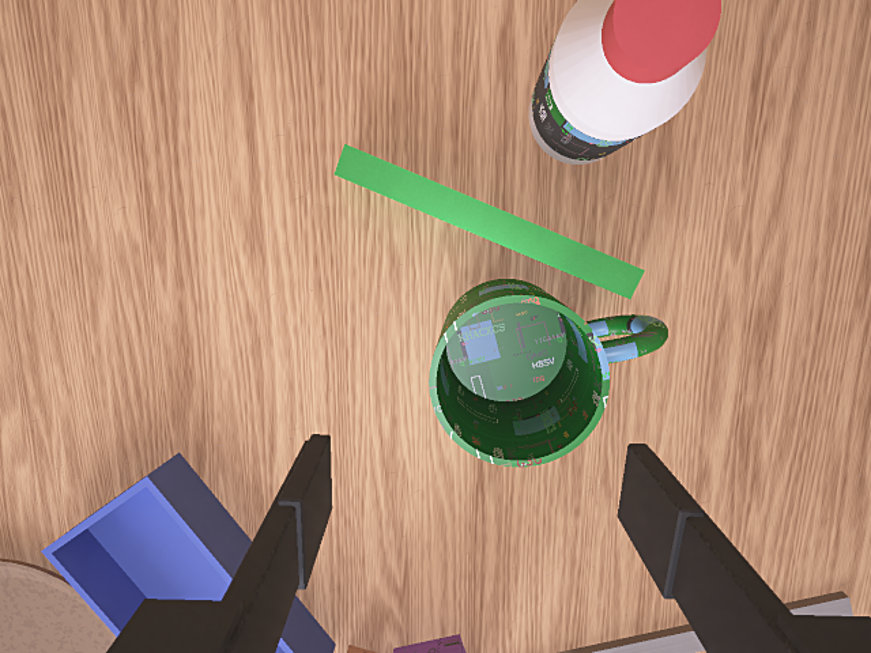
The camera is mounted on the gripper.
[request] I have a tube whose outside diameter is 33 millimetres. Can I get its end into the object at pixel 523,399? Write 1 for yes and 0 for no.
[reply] 1
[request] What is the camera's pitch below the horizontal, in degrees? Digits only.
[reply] 78
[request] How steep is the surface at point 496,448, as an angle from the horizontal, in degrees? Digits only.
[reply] 90
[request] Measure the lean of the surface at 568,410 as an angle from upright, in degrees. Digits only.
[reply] 0
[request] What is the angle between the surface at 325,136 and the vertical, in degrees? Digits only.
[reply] 90
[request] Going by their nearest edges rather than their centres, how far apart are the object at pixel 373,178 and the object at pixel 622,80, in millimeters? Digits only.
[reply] 35
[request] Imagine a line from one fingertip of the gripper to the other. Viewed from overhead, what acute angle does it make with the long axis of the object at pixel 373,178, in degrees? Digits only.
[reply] 21
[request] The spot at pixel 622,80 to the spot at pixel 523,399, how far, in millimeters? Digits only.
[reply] 168
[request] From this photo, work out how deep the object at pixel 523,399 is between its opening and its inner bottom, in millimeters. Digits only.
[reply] 73
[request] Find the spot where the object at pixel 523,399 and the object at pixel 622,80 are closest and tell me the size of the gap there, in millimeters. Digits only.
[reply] 64
